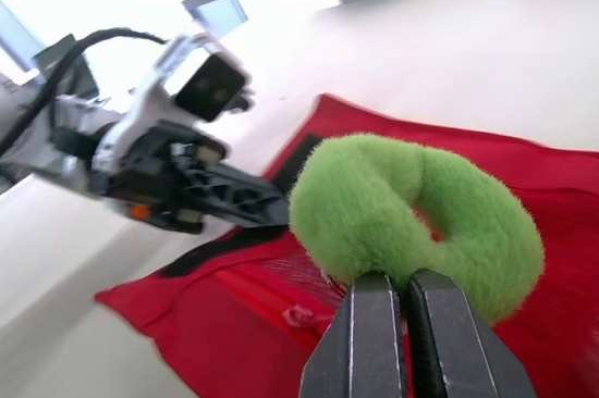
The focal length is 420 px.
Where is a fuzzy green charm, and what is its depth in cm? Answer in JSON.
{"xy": [362, 186], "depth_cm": 10.0}
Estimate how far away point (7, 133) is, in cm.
24.8
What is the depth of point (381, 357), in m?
0.064
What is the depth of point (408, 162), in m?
0.113
